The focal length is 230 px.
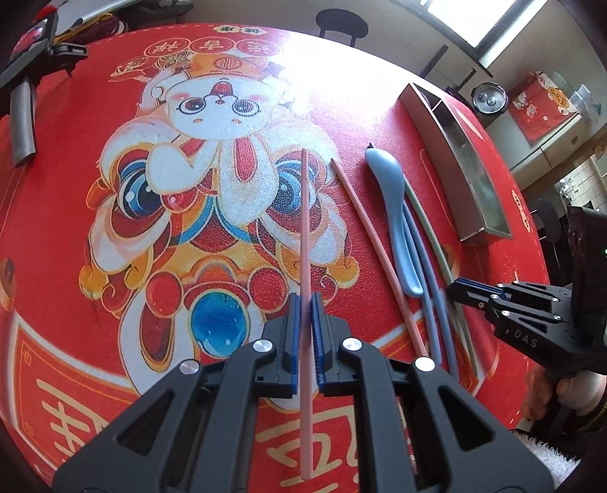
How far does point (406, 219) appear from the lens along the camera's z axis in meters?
0.20

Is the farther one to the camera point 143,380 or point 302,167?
point 302,167

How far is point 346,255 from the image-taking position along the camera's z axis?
170mm

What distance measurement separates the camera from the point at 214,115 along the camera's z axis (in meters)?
0.18

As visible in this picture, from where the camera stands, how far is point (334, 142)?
21.5 centimetres

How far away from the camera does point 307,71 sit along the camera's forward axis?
265mm

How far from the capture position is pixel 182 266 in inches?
5.14

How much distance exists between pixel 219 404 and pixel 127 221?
0.14 meters

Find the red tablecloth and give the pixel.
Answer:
[57,190]

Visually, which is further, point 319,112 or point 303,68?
point 303,68

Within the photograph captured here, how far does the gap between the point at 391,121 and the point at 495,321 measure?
273 mm

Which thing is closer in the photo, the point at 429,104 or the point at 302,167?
the point at 302,167

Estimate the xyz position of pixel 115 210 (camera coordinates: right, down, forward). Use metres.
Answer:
(-0.134, -0.024, 0.125)

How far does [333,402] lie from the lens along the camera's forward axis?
126 mm

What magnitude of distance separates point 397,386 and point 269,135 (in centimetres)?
20.4

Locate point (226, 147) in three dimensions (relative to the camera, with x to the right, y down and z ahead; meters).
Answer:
(-0.063, -0.079, 0.173)

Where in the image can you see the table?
(68, 235)

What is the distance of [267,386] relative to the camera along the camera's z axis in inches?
2.51

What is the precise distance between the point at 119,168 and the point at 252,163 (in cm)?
11.2
